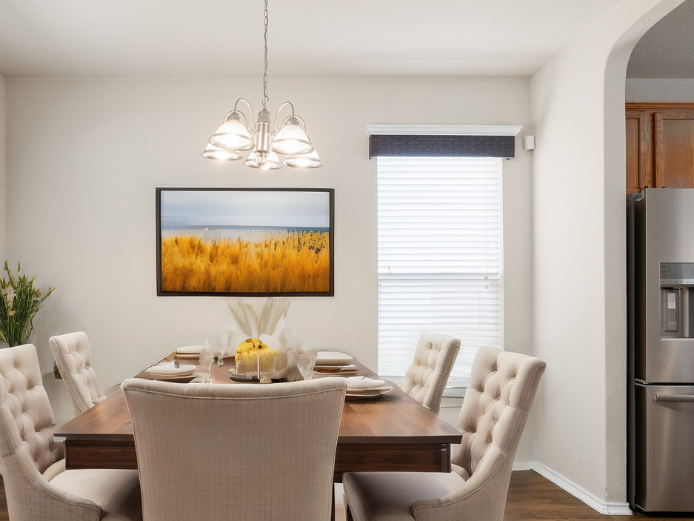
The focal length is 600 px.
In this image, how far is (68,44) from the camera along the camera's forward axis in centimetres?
347

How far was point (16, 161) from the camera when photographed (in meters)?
3.91

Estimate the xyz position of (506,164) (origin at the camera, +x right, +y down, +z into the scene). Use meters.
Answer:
(1.07, -0.65, 4.42)

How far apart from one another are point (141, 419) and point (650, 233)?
3.04 meters

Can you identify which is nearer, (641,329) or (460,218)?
(641,329)

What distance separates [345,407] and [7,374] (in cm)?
114

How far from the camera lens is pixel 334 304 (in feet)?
13.7

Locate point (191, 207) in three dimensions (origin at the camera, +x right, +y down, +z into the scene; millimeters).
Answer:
(-1069, -355, 4032)

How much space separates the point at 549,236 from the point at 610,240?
2.23 ft

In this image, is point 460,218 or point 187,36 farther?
point 460,218

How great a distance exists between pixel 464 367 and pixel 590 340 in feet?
3.18

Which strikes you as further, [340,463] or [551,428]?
[551,428]

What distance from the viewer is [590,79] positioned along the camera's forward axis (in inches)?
146

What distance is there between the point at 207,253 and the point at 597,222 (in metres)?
2.35

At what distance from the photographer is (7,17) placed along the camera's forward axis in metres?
3.10

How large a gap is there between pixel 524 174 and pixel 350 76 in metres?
1.37

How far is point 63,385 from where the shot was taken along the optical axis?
3.87 meters

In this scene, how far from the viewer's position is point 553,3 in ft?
11.1

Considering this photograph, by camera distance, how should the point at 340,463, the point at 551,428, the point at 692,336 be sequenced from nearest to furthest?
the point at 340,463
the point at 692,336
the point at 551,428

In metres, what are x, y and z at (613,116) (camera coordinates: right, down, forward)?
(1.39, -0.75, 3.53)

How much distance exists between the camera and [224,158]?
8.32 feet

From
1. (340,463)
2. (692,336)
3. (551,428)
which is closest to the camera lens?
(340,463)

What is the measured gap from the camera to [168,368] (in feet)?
8.12
